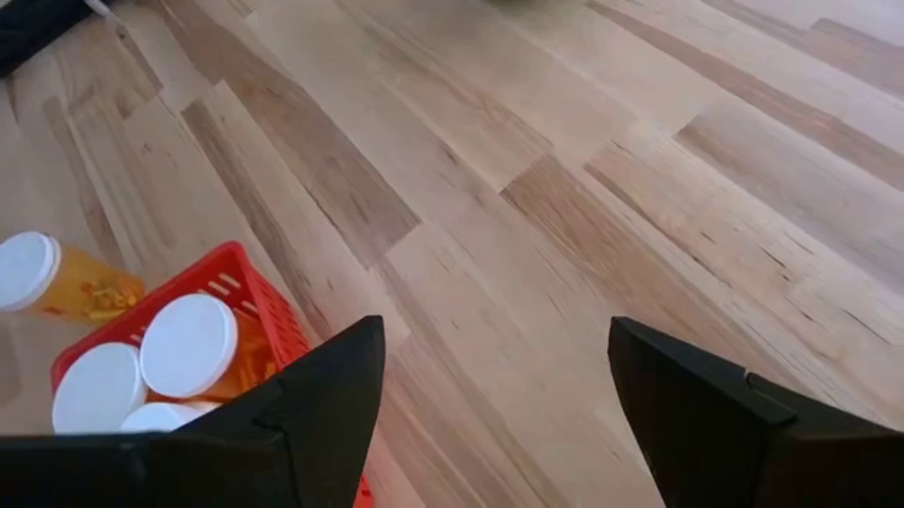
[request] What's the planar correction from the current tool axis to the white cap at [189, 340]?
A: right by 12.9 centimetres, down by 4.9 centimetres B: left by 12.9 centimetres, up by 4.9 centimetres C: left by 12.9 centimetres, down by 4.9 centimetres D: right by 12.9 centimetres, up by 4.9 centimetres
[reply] C
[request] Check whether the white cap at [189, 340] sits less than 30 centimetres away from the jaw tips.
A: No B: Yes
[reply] B
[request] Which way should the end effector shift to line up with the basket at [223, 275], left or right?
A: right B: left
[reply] B
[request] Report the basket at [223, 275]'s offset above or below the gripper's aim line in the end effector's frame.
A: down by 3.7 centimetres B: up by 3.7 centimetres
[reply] A
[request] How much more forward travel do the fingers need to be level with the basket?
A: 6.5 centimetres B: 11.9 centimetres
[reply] B
